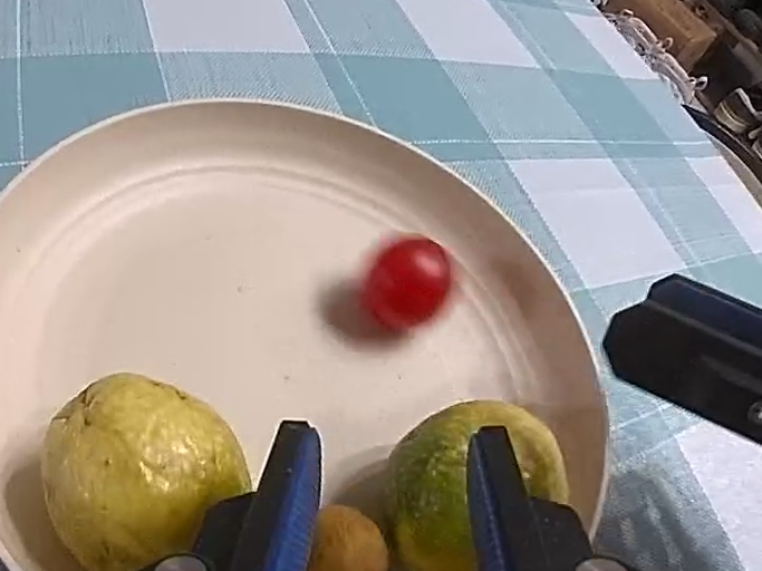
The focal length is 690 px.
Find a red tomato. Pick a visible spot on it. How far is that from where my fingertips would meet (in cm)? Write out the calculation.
Where the fingertips would meet: at (398, 444), depth ~ 13.1 cm
Red tomato: at (405, 284), depth ~ 25.7 cm
Ahead = object depth - fingertip depth = 25.7 - 13.1 = 12.6 cm
Right of the fingertips ~ 0.3 cm
Down from the fingertips ~ -2.7 cm
Total distance = sqrt(ahead**2 + right**2 + down**2) = sqrt(12.6**2 + 0.3**2 + (-2.7)**2) = 12.9 cm
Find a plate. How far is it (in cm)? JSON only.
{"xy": [189, 244], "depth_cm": 26.0}
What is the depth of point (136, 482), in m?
0.146
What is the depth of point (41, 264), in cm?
22.1
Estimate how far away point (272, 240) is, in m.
0.277
